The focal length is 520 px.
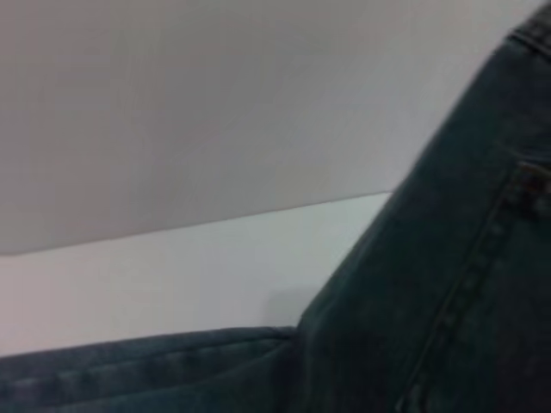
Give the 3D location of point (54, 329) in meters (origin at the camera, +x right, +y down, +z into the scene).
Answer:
(-0.109, 0.062, 0.268)

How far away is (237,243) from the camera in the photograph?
15.45 inches

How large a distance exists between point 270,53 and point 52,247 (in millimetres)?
188

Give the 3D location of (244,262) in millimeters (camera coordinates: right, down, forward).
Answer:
(-18, 39, 371)

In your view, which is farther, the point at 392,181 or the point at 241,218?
the point at 392,181

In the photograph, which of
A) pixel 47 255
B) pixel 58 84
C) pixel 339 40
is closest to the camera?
pixel 58 84

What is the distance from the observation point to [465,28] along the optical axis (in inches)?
19.38

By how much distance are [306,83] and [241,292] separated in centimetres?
16.4

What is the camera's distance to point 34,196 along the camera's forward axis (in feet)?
0.980

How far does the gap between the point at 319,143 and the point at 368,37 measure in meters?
0.091

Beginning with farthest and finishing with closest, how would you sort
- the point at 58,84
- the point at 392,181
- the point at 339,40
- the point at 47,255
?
the point at 392,181 → the point at 339,40 → the point at 47,255 → the point at 58,84

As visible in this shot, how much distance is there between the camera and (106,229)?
344mm

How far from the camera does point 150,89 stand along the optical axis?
0.309 metres

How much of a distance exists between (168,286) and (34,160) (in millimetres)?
105

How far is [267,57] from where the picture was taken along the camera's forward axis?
1.159 ft

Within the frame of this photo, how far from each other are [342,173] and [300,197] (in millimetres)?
51

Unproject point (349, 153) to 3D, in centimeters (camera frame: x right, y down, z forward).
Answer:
(7.2, -5.0, 47.9)

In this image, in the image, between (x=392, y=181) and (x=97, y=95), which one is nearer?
(x=97, y=95)

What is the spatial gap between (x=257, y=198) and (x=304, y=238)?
5.1cm

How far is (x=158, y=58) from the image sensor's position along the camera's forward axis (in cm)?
30.2

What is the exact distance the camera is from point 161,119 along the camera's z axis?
32.5 cm

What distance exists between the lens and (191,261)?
35.5 cm

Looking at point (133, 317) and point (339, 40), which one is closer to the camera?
point (133, 317)
